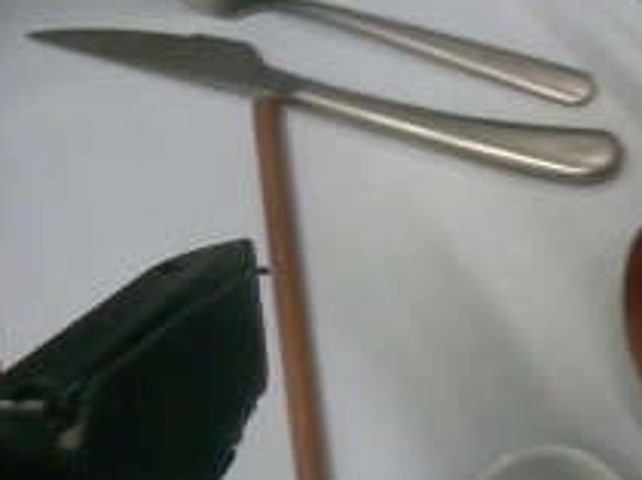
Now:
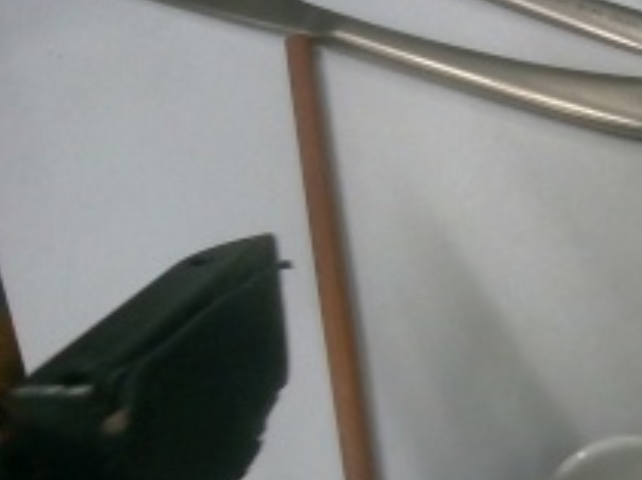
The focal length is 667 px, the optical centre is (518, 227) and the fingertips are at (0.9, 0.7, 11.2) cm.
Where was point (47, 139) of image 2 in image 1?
[34, 194]
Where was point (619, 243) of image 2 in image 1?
[548, 276]
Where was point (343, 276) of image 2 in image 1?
[301, 314]
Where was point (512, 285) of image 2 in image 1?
[452, 316]
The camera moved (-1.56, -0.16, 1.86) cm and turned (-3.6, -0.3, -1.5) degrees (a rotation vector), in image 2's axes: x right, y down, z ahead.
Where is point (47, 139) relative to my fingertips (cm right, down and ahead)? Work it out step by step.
In image 1: (34, 194)
Lens distortion: small
With the camera's turn undone = (34, 194) rotated by (3.6, 0.3, 1.5) degrees = (38, 139)
Parallax in x = 38 - 47 = -9 px, too small to triangulate
Estimated depth ~ 19.8 cm
Right of the camera = (x - centre x) * depth / focal length = (47 - 518) * 19.8 / 667 = -14.0 cm
Down from the camera = (y - centre y) * depth / focal length = (139 - 227) * 19.8 / 667 = -2.6 cm
From the fingertips = (right, down, depth) - fingertips = (-14.0, -2.6, 19.8) - (0.9, 0.7, 11.2) = (-14.9, -3.3, 8.6) cm
Would closing now pinch that exact spot? no
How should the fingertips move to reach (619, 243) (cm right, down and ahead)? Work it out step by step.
In image 1: (548, 276)
Lens distortion: small
With the camera's turn undone = (548, 276) rotated by (3.6, 0.3, 1.5) degrees = (551, 235)
Parallax in x = 551 - 619 = -68 px
Pixels from centre = 551 - 518 = 33 px
Depth = (focal length * move right - pixels from centre * move ahead) / parallax = (667 * (-1.56) - 33 * 1.86) / (-68) = (-1040.52 - 61.38) / (-68) = -1101.9 / (-68) = 16.2 cm
Right of the camera = (x - centre x) * depth / focal length = (619 - 518) * 16.2 / 667 = 2.5 cm
Down from the camera = (y - centre y) * depth / focal length = (243 - 227) * 16.2 / 667 = 0.4 cm
From the fingertips = (right, down, depth) - fingertips = (2.5, 0.4, 16.2) - (0.9, 0.7, 11.2) = (1.6, -0.3, 5.0) cm
Would closing now pinch that exact spot? no
